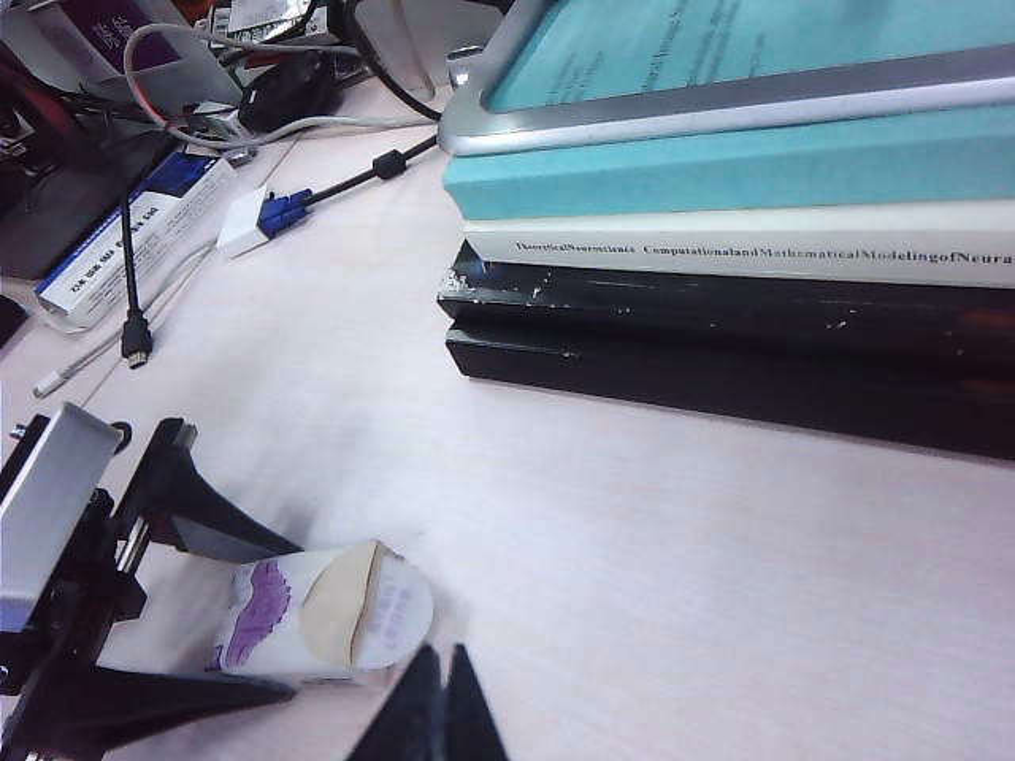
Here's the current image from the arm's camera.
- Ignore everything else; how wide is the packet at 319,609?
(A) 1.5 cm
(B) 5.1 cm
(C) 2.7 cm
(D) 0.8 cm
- B
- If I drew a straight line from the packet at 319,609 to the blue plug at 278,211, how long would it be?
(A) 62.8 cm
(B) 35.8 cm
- B
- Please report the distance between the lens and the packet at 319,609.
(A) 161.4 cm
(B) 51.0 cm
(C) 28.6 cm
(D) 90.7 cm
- C
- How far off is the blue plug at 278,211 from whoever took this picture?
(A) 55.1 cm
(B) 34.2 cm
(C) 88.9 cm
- A
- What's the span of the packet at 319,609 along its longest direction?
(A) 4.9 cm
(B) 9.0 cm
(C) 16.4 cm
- B
